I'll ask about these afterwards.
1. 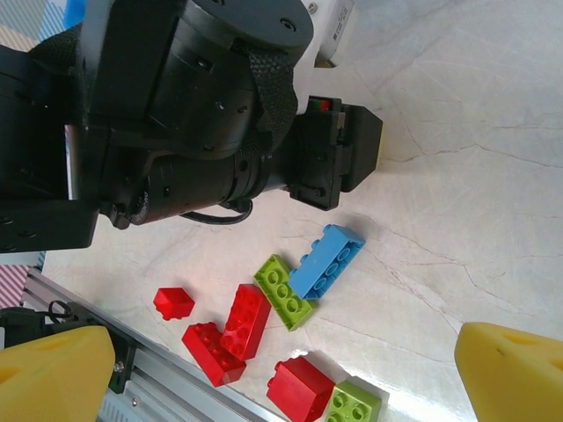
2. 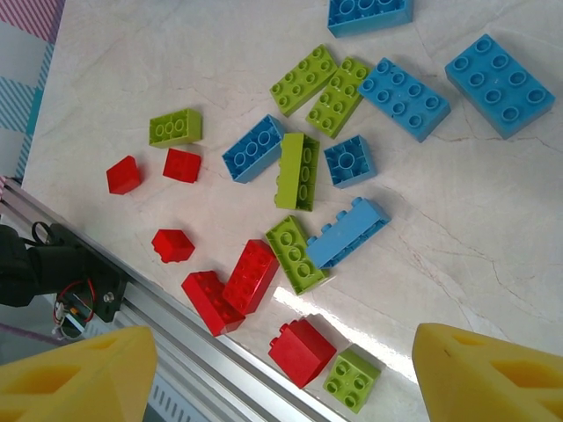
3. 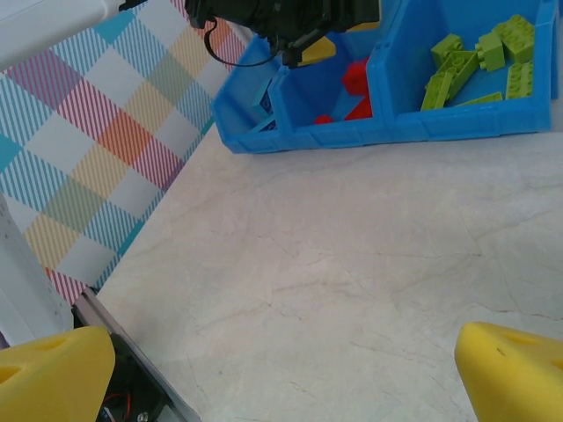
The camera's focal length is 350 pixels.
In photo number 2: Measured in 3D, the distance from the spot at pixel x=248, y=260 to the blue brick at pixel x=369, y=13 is 23.1 cm.
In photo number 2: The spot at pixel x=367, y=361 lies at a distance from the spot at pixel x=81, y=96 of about 54.3 cm.
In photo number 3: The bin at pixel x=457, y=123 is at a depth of 35.5 cm.
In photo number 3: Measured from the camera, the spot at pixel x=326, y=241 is 42.9 cm away.
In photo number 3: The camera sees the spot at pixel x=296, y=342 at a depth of 37.7 cm.
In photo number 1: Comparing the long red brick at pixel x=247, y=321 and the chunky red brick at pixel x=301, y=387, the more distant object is the long red brick.
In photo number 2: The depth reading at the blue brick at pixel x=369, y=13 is 27.4 cm.
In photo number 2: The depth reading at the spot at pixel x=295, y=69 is 31.8 cm.
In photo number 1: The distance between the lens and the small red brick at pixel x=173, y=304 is 37.0 cm.
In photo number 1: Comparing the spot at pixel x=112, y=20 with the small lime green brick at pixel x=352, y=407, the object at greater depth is the small lime green brick at pixel x=352, y=407.
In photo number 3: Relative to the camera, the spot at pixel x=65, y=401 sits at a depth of 7.5 cm.
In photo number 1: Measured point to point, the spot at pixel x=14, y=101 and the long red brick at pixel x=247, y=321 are 24.5 cm apart.
